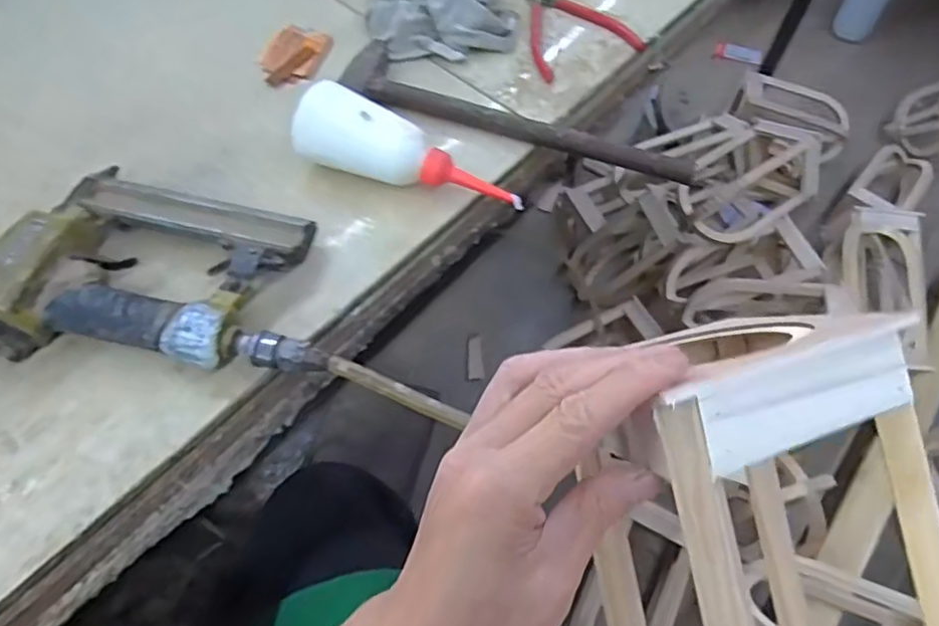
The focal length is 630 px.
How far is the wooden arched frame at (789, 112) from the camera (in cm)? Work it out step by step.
Edge pixels: (741, 84), (846, 139)
Actual size ≈ 26.9 cm
Size in the image = √((846 − 741)² + (139 − 84)²) = 119 px
Depth = focal length × actual size / size in the image = 630 × 26.9 / 119 = 142.4 cm
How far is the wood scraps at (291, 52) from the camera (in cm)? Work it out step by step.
Edge pixels: (262, 54), (328, 54)
Actual size ≈ 6.1 cm
Size in the image = 328 − 262 = 66 px
Depth = focal length × actual size / size in the image = 630 × 6.1 / 66 = 58.2 cm
